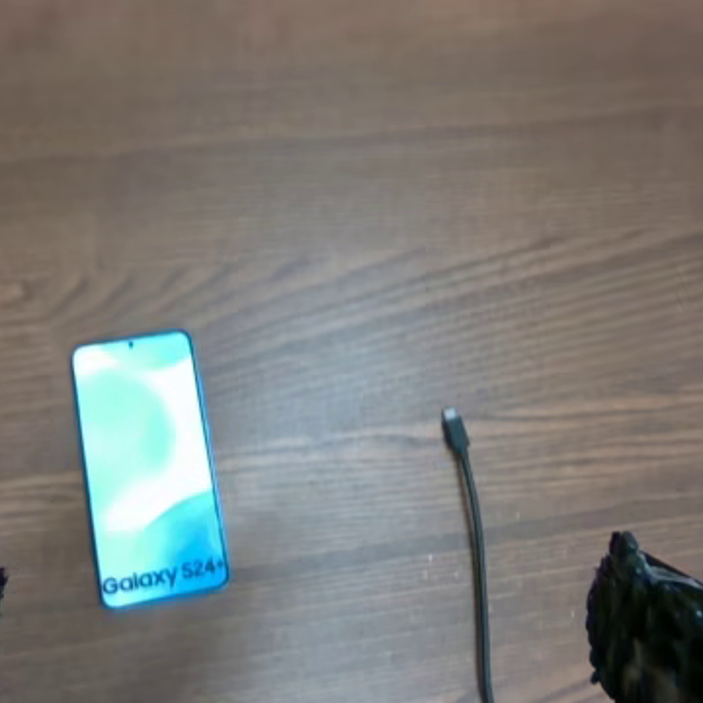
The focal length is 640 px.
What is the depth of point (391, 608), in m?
0.388
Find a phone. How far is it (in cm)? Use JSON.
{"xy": [155, 510], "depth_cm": 37.5}
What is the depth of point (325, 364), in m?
0.417
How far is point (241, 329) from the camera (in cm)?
41.5
